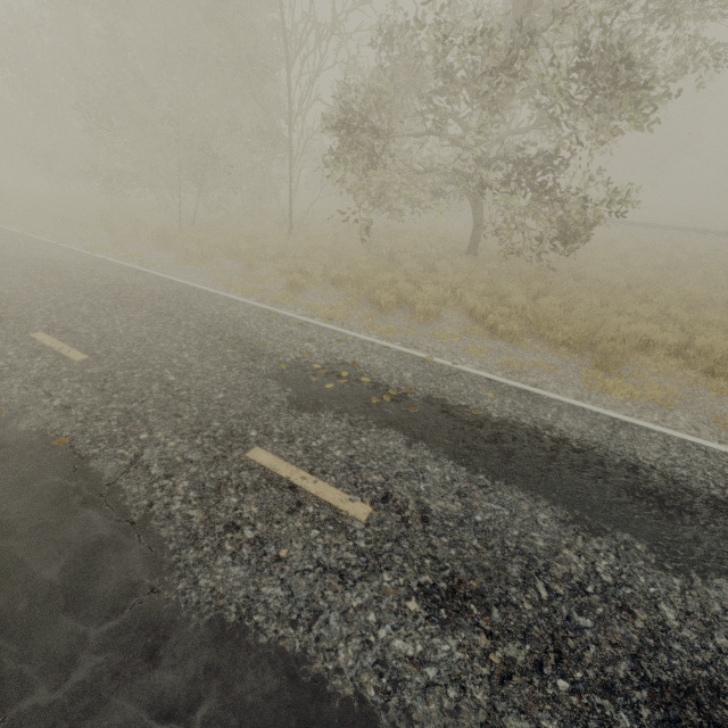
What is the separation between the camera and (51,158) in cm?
2009

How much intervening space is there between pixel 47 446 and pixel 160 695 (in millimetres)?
2972

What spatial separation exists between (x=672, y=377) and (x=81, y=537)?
912 centimetres

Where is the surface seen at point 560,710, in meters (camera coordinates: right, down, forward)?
(1.21, 2.13, 2.24)

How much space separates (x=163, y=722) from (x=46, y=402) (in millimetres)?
4056

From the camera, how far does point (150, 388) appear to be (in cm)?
493

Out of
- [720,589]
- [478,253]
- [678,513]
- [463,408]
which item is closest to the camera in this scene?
[720,589]

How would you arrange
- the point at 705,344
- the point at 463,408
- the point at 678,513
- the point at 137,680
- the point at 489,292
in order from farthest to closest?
the point at 489,292 > the point at 705,344 > the point at 463,408 > the point at 678,513 > the point at 137,680

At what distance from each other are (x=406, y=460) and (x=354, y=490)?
75cm

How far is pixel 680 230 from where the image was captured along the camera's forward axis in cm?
2417

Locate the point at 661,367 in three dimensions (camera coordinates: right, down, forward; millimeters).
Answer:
(5791, 78, 7086)

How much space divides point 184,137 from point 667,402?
56.0ft

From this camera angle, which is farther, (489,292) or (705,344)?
(489,292)

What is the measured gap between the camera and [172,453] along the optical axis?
3916mm

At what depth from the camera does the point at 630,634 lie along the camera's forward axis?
2637mm

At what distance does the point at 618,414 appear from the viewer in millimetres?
5355

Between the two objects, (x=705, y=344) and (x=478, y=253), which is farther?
(x=478, y=253)

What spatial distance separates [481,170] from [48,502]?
1124 centimetres

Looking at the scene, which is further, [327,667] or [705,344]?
[705,344]

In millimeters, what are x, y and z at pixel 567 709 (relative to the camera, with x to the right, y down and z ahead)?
(1252, 2128, 2244)

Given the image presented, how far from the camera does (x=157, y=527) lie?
3152 millimetres

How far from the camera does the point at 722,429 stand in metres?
5.47

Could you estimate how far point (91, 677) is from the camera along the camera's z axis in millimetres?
2260
